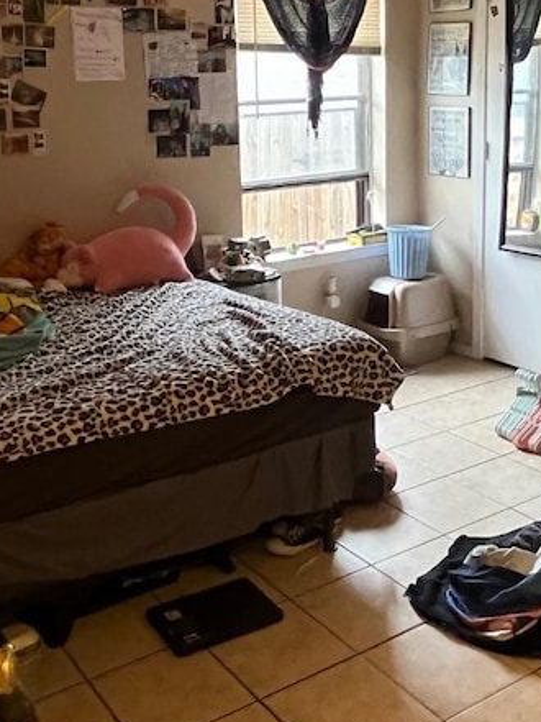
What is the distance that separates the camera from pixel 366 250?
4878 mm

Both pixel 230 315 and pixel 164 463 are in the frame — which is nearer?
pixel 164 463

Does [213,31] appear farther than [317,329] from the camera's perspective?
Yes

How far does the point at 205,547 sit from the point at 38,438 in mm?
701

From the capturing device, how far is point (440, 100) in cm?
471

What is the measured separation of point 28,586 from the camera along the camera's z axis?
2549 millimetres

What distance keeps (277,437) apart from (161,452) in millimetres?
430

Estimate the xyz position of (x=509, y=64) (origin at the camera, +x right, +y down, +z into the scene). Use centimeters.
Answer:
(118, -146, 425)

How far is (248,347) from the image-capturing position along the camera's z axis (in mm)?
2915

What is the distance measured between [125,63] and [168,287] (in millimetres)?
1066

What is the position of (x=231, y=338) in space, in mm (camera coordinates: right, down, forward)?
(-130, -80, 2993)

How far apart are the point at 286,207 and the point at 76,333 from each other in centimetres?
187

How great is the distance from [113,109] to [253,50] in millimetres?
848

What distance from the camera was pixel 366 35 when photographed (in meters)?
4.60

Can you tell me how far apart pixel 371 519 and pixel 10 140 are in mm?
2121

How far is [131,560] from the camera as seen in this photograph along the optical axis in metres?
2.68

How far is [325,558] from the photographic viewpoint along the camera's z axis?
3.06 m

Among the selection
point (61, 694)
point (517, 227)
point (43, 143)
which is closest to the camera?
point (61, 694)

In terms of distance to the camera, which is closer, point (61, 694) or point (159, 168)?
point (61, 694)

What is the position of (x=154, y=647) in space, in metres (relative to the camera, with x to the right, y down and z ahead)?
(-0.33, 0.80, 2.64)

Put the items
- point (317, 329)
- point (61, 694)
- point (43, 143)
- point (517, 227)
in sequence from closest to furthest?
point (61, 694)
point (317, 329)
point (43, 143)
point (517, 227)

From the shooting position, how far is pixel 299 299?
4.69 metres

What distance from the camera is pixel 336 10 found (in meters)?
4.31
